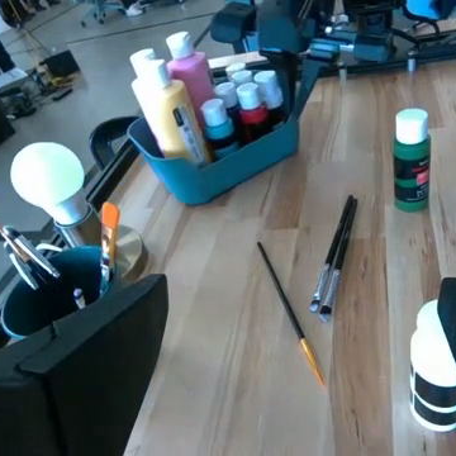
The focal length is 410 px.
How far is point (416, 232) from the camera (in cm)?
39.2
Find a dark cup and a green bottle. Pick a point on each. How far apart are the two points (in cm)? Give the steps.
Dark cup: pixel (39, 305), depth ≈ 30.3 cm
Green bottle: pixel (411, 151), depth ≈ 36.8 cm
Offset across the image ≈ 32.4 cm
Depth offset = 36.8 − 30.3 = 6.5 cm
Total distance = √(offset across the image² + depth offset²) = √(32.4² + 6.5²) = 33.0 cm
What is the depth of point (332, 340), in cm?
32.5
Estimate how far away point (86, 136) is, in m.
2.93
